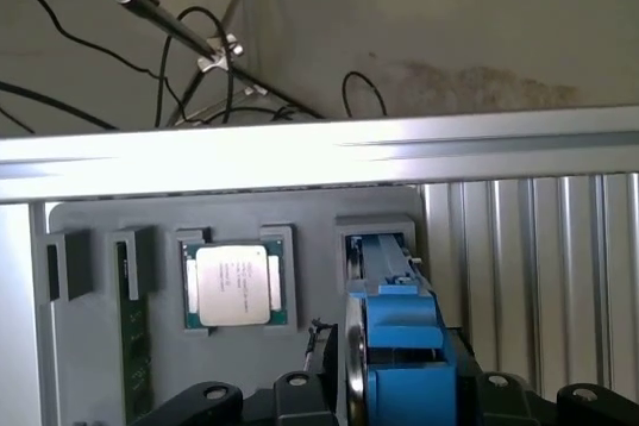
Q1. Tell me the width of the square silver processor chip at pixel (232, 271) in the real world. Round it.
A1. Close to 4 cm.

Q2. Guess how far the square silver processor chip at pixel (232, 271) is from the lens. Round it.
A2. Looks like 24 cm.

